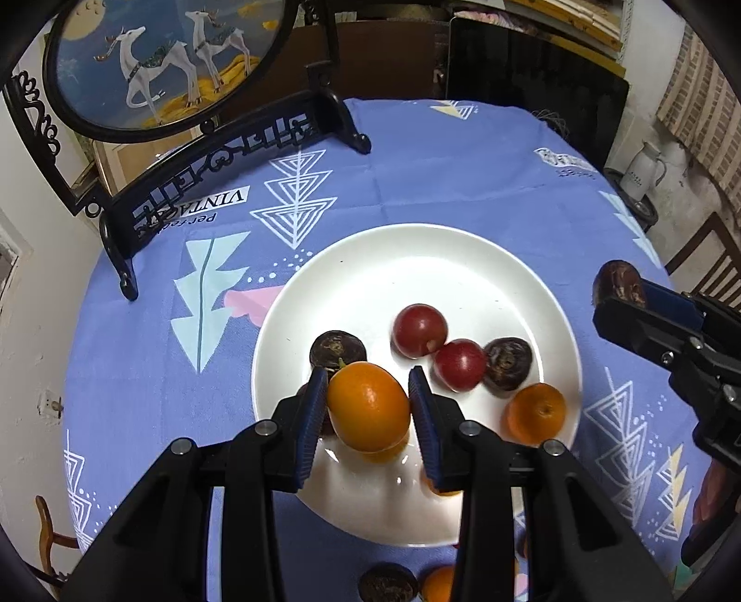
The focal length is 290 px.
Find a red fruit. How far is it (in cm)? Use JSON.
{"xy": [420, 327], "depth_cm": 19.3}
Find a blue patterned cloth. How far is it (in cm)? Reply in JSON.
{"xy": [160, 368], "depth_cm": 22.3}
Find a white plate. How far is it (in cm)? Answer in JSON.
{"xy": [356, 285], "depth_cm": 24.5}
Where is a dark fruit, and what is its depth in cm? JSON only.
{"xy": [510, 354], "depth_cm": 19.4}
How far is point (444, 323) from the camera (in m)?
0.197
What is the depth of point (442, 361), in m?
0.188
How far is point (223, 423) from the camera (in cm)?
20.1
